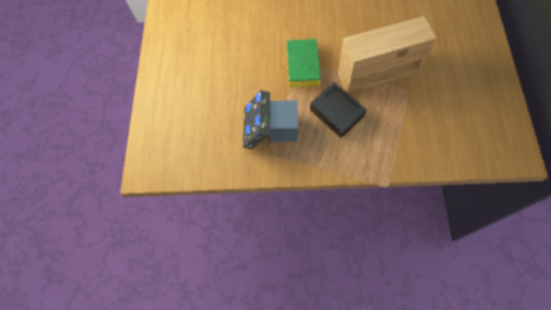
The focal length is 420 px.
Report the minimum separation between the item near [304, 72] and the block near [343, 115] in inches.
Approximately 1 in.
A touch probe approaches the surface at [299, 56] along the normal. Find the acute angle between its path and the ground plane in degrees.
Approximately 90°.
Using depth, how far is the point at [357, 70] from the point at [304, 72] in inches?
Approximately 5 in.
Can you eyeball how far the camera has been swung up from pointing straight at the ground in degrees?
Approximately 20°.
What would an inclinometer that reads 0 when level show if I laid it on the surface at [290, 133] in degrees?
Approximately 88°.
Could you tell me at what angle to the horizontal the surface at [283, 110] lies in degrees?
Approximately 0°.
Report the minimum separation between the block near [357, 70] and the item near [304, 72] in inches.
Approximately 2 in.
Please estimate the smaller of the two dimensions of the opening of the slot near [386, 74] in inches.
Approximately 2 in.
